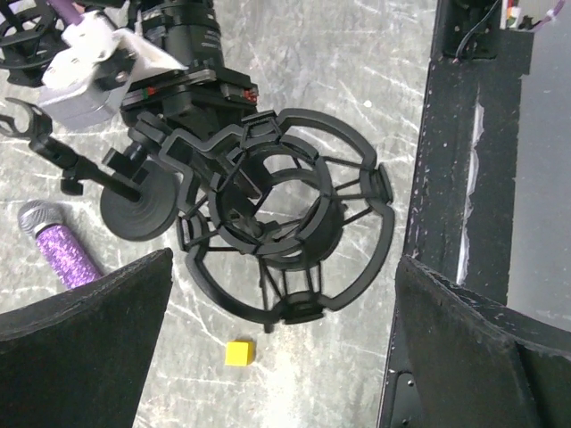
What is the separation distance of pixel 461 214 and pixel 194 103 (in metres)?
0.346

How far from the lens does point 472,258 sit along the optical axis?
440 millimetres

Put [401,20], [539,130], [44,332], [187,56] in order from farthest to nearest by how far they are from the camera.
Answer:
[401,20] > [539,130] > [187,56] > [44,332]

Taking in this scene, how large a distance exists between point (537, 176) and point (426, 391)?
442 millimetres

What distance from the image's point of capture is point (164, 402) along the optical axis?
0.464 m

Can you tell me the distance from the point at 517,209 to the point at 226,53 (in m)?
0.456

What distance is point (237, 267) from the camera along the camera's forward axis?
19.40 inches

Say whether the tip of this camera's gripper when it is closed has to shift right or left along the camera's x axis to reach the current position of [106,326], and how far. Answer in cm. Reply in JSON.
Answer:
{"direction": "left", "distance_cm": 4.5}

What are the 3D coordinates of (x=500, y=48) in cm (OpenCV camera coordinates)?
(28.9, -22.2, 50.2)

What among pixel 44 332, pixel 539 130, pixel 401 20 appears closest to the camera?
pixel 44 332

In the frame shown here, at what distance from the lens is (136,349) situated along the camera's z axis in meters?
0.119

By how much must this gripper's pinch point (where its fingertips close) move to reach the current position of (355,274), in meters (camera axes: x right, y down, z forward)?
(0.086, 0.055, 0.315)

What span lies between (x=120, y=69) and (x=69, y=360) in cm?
18.9

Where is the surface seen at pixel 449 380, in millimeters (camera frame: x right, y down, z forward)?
(41, 41, 94)

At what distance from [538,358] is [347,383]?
1.355 feet

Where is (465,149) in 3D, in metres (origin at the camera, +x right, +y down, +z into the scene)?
(0.228, -0.082, 0.478)

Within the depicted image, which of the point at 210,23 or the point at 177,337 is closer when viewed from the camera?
the point at 210,23

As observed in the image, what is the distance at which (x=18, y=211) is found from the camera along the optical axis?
0.574 metres

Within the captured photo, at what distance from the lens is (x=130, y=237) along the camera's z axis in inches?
20.39

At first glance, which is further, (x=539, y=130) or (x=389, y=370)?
(x=539, y=130)

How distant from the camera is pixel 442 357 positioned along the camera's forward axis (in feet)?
0.322

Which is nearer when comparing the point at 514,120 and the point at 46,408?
the point at 46,408

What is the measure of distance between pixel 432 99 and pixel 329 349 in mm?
348

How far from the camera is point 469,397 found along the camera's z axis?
0.083 meters

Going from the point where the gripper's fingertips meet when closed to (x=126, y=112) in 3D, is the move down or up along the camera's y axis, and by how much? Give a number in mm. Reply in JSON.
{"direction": "up", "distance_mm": 90}

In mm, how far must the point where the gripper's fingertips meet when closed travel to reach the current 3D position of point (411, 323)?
52

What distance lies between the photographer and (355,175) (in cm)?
49.6
